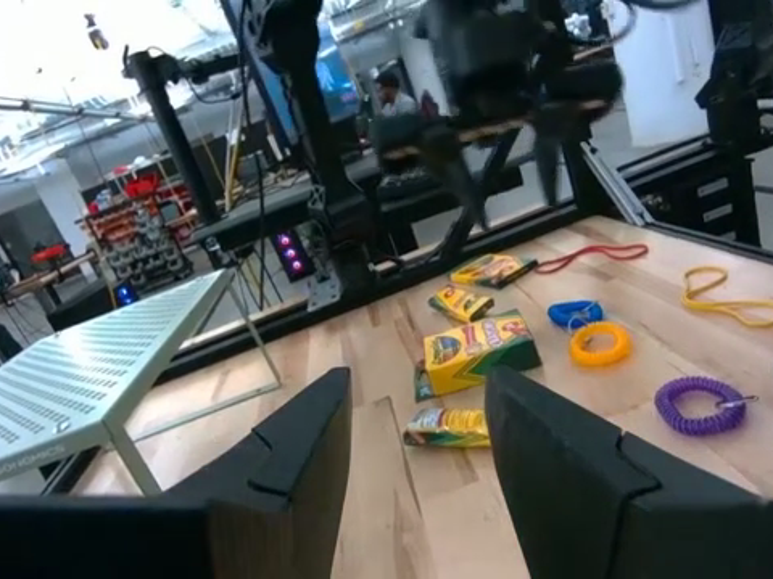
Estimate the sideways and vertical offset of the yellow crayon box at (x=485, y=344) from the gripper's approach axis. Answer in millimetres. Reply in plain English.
You'd move 88 mm to the right and 144 mm down.
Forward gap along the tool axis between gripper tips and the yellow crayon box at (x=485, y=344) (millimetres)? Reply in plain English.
321 mm along the approach axis.
